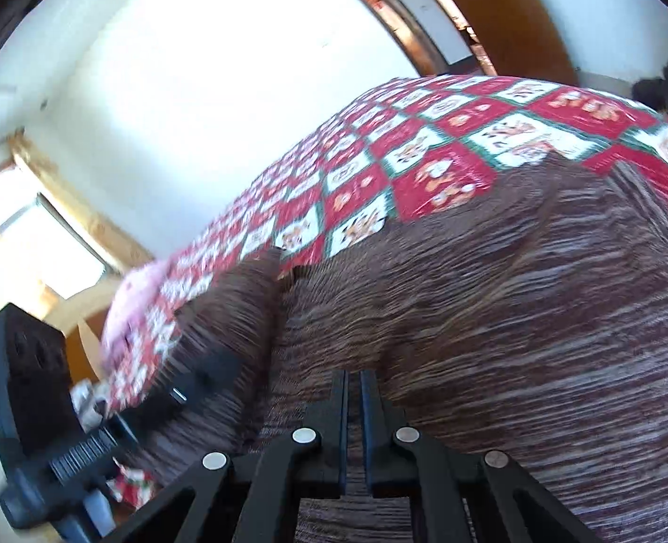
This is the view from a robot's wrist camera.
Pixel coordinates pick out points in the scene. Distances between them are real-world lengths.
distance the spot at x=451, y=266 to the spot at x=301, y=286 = 142 millimetres
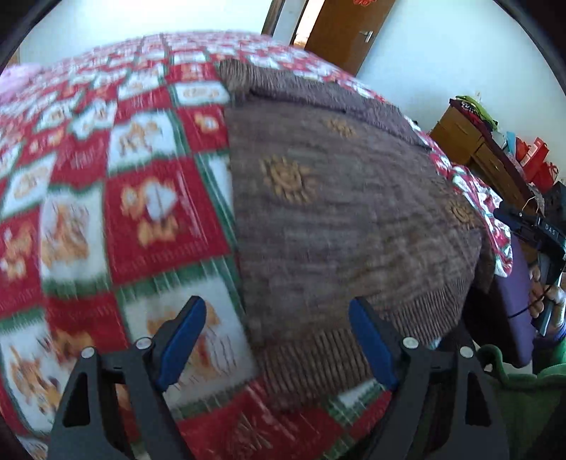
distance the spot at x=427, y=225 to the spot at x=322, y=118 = 198 millimetres
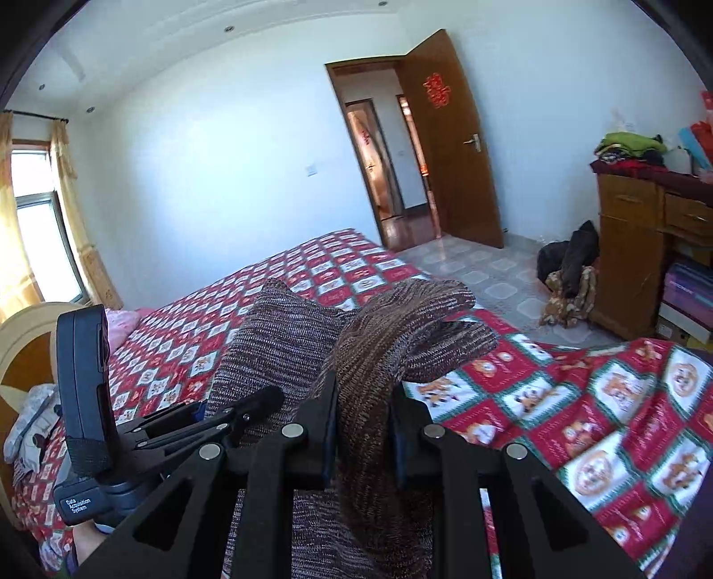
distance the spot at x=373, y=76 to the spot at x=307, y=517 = 4797 millimetres
